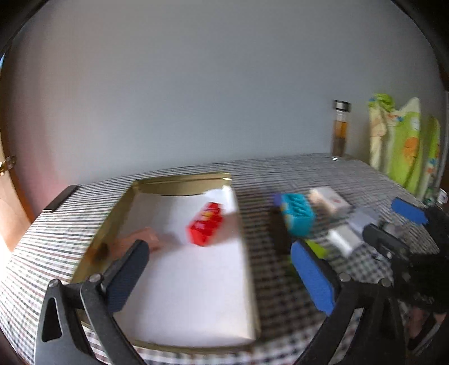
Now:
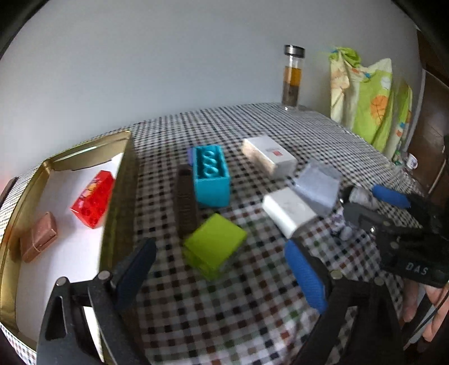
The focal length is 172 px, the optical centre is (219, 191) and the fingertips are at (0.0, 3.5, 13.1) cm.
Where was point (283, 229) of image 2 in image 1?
[342, 252]
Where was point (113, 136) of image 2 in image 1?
[210, 174]
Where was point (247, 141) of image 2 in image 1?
[314, 191]
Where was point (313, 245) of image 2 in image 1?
[360, 263]
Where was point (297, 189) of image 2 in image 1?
[351, 226]
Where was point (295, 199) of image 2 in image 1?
[350, 233]
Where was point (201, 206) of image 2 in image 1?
[290, 236]
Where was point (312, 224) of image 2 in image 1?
[358, 250]
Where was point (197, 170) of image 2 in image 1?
[289, 211]
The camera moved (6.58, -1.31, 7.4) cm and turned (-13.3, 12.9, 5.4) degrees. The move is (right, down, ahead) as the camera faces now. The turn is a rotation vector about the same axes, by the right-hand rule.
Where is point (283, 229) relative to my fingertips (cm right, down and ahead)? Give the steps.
Same point in image 1: (342, 252)
Lens distortion: too large to triangulate
Depth ≈ 14.3 cm
Right of the camera ≈ 5.7 cm
Down from the camera ≈ 3.4 cm
From the fingertips = (right, down, depth) - fingertips = (5.7, 3.4, 14.3) - (0.0, 3.5, 13.1) = (5.7, -0.1, 1.2) cm
Between the fingers? no
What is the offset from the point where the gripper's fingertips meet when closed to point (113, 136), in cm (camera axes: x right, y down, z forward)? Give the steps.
Same point in image 1: (210, 174)
Lens distortion: too large to triangulate
Depth ≈ 20.3 cm
Right of the camera ≈ -15.2 cm
Down from the camera ≈ -7.9 cm
From the fingertips = (right, down, depth) - fingertips = (-15.2, -7.9, 20.3) - (0.0, 3.5, 13.1) = (-15.2, -11.4, 7.2) cm
Between the fingers? no
